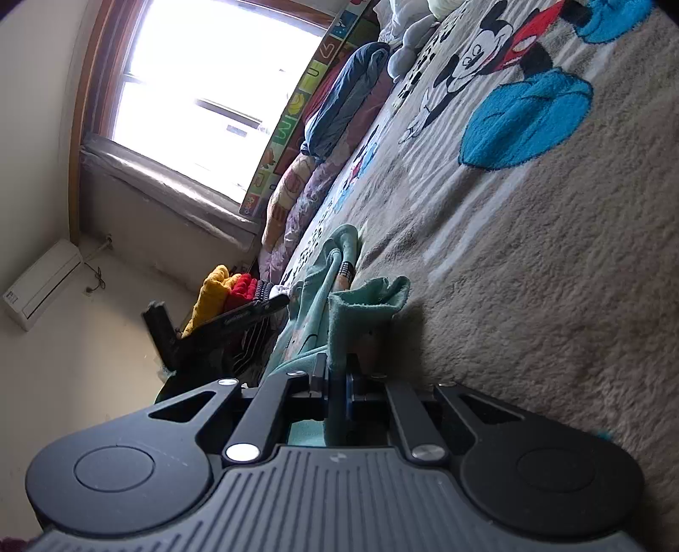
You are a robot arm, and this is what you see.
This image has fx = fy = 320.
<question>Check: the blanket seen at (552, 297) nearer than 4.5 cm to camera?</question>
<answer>No</answer>
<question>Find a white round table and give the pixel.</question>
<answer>I can't spot any white round table.</answer>
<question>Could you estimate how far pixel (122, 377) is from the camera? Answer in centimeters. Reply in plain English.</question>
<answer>The camera sees pixel (122, 377) at a depth of 172 cm.</answer>
